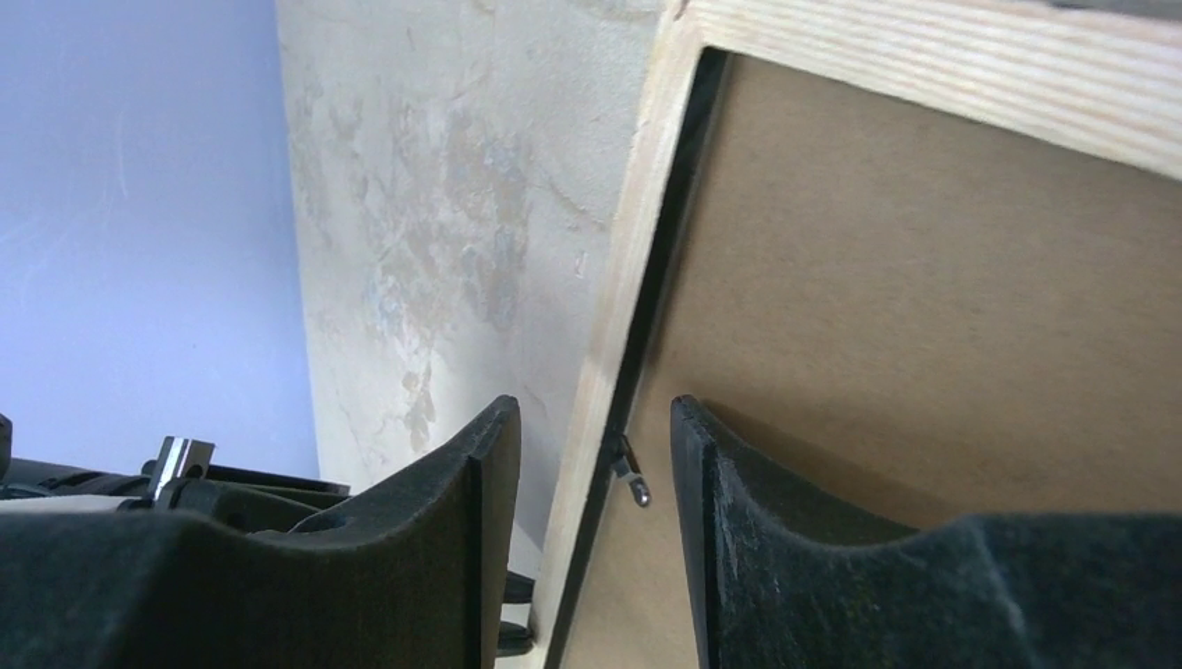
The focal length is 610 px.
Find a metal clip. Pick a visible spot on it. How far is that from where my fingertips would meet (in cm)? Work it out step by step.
Where the fingertips would meet: pixel (595, 406), depth ≈ 15.0 cm
Metal clip: pixel (626, 467), depth ≈ 17.4 cm
Ahead = object depth - fingertip depth = 17.4 - 15.0 = 2.4 cm
Right of the fingertips ≈ 0.9 cm
Down from the fingertips ≈ 2.0 cm
Total distance = √(ahead² + right² + down²) = √(2.4² + 0.9² + 2.0²) = 3.3 cm
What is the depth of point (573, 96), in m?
0.185
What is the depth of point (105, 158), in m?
0.467
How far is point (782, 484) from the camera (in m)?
0.089
